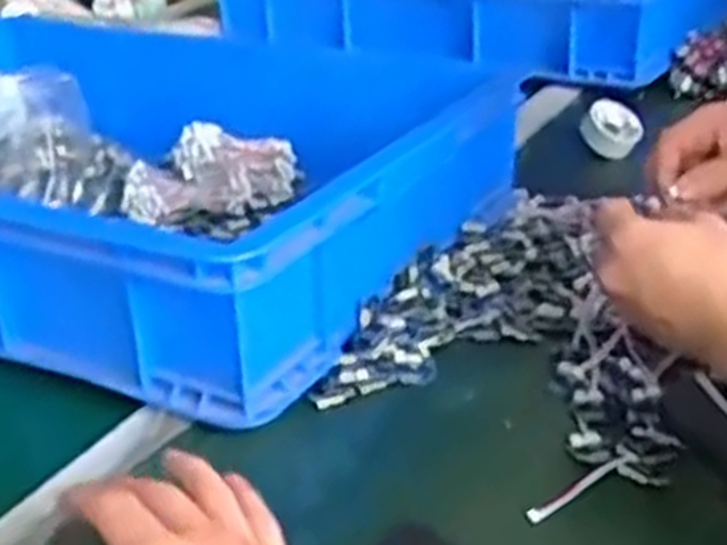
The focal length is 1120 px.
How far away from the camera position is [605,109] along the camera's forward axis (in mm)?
1080

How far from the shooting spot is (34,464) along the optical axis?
0.776m

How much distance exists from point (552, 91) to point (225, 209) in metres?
0.489

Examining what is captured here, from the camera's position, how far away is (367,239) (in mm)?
723

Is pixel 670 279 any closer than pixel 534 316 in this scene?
Yes

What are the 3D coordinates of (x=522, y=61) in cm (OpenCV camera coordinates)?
(17.8, -23.6, 126.4)

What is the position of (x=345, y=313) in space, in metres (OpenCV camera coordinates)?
(-0.012, 0.027, 0.735)

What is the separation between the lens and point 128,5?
1.676 m

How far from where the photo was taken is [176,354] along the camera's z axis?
2.166 ft

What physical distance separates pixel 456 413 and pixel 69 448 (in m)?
0.266

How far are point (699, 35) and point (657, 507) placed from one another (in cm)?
81.7

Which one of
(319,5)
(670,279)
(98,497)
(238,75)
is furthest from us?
(319,5)

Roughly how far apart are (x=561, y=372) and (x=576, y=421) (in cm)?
5.0

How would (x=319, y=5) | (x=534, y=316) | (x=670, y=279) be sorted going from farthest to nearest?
(x=319, y=5) > (x=534, y=316) > (x=670, y=279)

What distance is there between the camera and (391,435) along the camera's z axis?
2.188 feet

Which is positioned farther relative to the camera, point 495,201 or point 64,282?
point 495,201

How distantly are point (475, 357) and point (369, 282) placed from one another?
0.087 metres

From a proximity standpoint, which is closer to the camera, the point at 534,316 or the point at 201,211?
the point at 534,316

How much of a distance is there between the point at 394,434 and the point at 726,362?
19.3cm

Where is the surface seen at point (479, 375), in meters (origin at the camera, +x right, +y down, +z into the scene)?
(0.075, 0.066, 0.726)

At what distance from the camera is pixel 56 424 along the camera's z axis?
75.1 centimetres

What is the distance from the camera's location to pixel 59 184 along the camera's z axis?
2.868 ft

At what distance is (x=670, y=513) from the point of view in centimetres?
60.3
